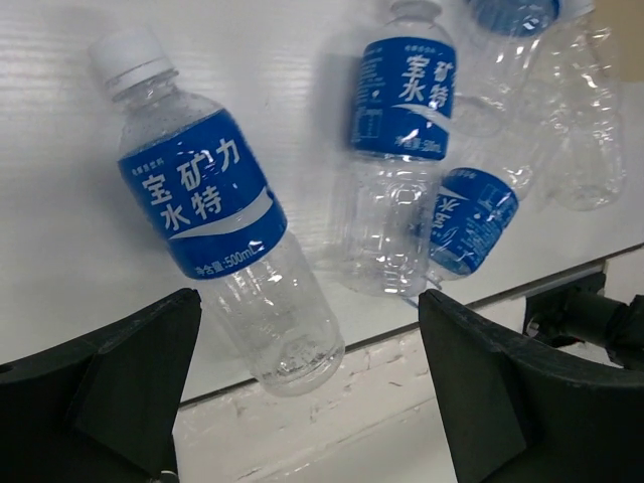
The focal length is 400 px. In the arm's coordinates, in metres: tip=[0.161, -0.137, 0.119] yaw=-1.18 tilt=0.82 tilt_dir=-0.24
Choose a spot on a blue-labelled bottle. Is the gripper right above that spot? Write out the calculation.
Blue-labelled bottle: pixel (191, 170)
Spot straight below the gripper: (256, 257)
Gap right in the image ≈ -0.028 m
Gap up in the image ≈ 0.043 m
Image right, in the arm's axes = (cos(yaw), sin(yaw)) = (cos(-1.18), sin(-1.18)) = (0.381, -0.925)
Image up, in the arm's axes = (-sin(yaw), cos(yaw)) = (0.925, 0.381)
Move = gap right × image right + gap up × image up = -0.028 × (0.381, -0.925) + 0.043 × (0.925, 0.381) = (0.029, 0.042) m
Target = tip + move = (0.161, -0.137) + (0.029, 0.042) = (0.190, -0.095) m
Distance to move = √(0.029² + 0.042²) = 0.051 m
Lined up (within 0.02 m)? 0.051 ≥ 0.02, so no
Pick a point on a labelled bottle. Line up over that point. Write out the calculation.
Labelled bottle: pixel (481, 193)
Spot straight below the gripper: (256, 257)
Gap right in the image ≈ 0.184 m
Gap up in the image ≈ 0.017 m
Image right, in the arm's axes = (cos(yaw), sin(yaw)) = (cos(-1.18), sin(-1.18)) = (0.381, -0.925)
Image up, in the arm's axes = (-sin(yaw), cos(yaw)) = (0.925, 0.381)
Move = gap right × image right + gap up × image up = 0.184 × (0.381, -0.925) + 0.017 × (0.925, 0.381) = (0.086, -0.164) m
Target = tip + move = (0.161, -0.137) + (0.086, -0.164) = (0.247, -0.301) m
Distance to move = √(0.086² + (-0.164)²) = 0.185 m
Lined up to begin with (within 0.02 m)? 0.185 ≥ 0.02, so no
